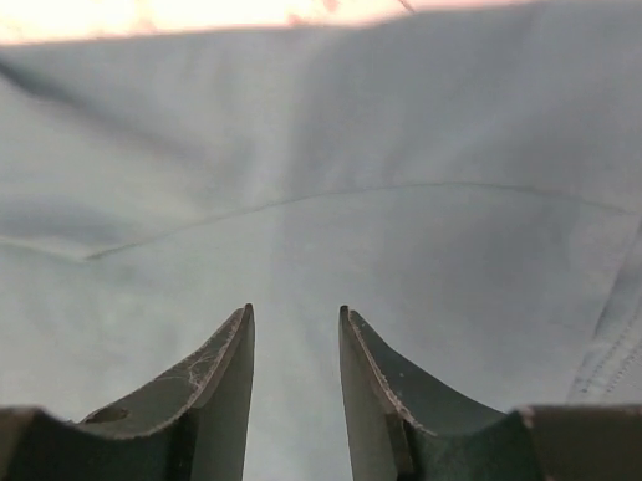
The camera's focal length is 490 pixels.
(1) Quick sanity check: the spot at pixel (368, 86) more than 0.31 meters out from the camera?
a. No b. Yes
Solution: a. No
